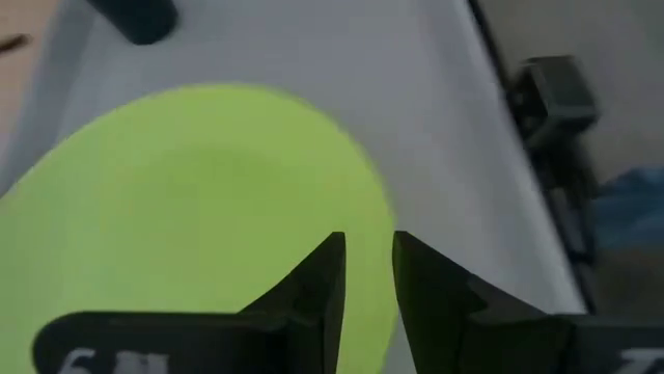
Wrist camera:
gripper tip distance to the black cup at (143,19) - 29.2cm
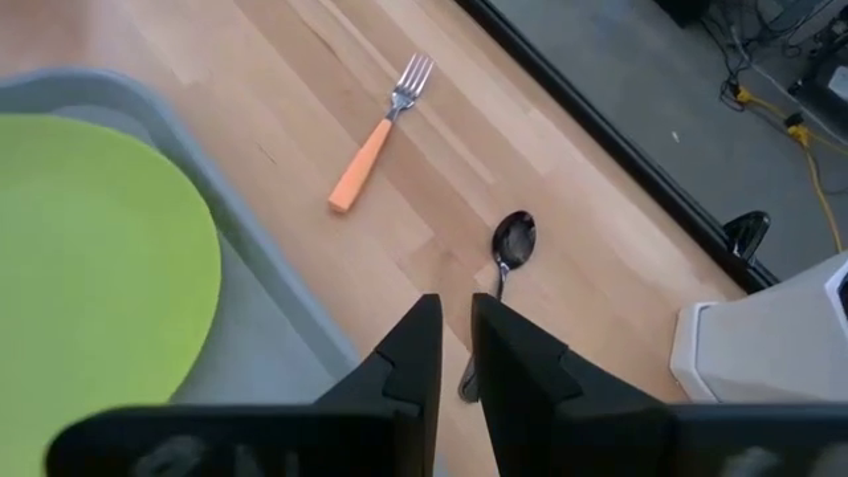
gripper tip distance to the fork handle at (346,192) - 27.0cm
